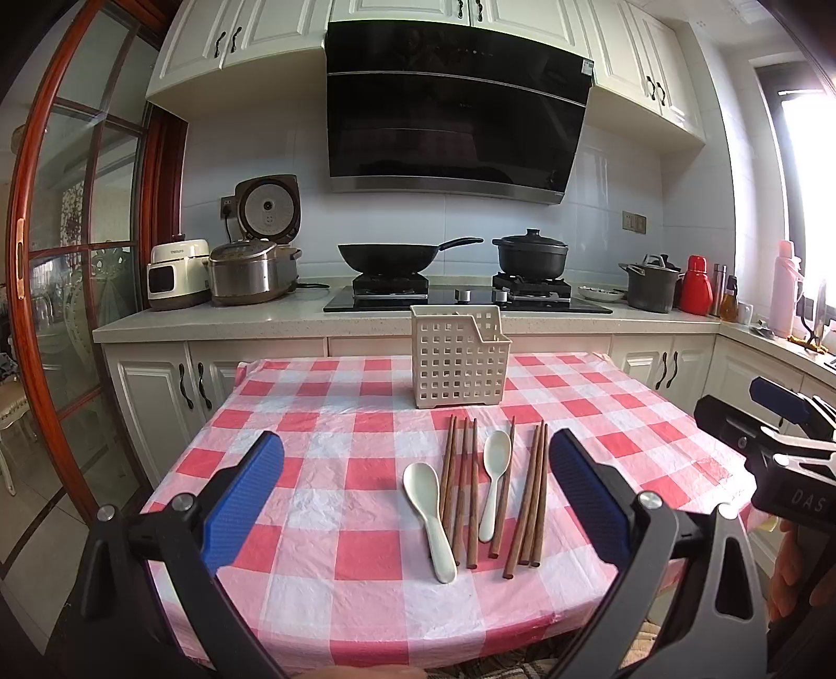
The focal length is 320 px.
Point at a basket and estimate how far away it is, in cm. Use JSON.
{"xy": [460, 345], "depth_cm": 46.7}
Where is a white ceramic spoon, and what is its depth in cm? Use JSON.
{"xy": [419, 477], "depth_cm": 32.6}
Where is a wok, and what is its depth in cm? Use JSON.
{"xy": [387, 260], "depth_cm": 85.6}
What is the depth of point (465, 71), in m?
0.751
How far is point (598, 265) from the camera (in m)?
1.316
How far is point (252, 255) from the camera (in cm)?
80.4
